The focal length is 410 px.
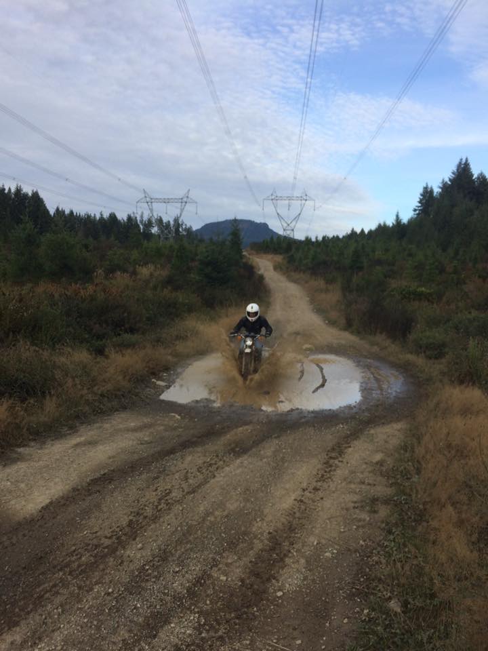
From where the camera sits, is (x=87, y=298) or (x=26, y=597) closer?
(x=26, y=597)

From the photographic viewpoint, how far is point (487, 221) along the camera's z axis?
4538 centimetres

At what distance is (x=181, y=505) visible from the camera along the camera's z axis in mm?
4586

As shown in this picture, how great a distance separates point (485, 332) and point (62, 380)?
37.7 ft

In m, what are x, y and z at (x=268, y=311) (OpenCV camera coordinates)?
(1.26, -0.73, 21.73)

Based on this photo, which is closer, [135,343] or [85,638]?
[85,638]

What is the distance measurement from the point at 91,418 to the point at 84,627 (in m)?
4.57

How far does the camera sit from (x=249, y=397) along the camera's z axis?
347 inches

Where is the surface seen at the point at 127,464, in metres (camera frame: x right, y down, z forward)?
(-1.57, 1.86, 5.56)

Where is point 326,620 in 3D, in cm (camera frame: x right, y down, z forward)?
(62, 222, 312)

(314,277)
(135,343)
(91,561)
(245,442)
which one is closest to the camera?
(91,561)

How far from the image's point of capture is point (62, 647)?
2.83 metres

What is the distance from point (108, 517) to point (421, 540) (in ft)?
10.3

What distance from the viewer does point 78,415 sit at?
23.8 ft

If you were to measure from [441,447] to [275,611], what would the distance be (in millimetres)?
3702

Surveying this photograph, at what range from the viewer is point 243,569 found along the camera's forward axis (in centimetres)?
362

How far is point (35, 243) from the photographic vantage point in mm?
23062

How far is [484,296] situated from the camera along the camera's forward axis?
1766 centimetres

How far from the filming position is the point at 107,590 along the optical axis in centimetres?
335

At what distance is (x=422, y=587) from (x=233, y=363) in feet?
23.7

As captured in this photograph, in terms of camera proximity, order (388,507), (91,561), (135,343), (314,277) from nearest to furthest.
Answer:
(91,561) → (388,507) → (135,343) → (314,277)

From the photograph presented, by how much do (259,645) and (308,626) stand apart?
40 cm

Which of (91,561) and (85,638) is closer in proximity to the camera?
(85,638)
